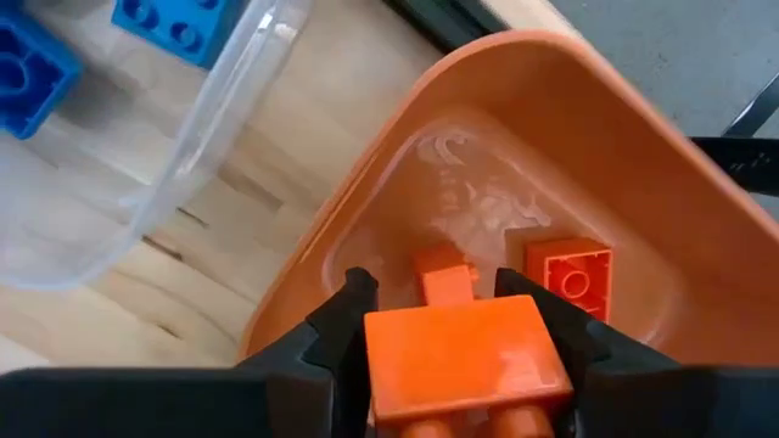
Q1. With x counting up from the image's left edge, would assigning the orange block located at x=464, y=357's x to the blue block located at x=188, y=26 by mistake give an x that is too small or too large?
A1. too large

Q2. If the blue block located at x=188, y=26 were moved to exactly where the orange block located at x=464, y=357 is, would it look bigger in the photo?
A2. yes

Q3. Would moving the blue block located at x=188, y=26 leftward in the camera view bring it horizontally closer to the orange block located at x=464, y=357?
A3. no

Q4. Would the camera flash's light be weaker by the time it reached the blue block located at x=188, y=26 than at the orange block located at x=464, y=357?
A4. yes

